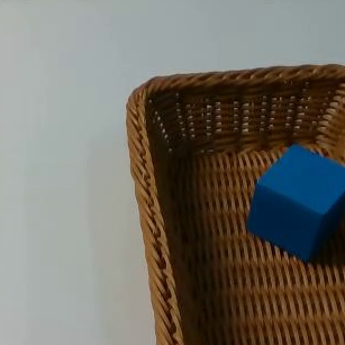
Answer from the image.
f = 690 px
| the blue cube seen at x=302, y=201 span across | 6.6 cm. |
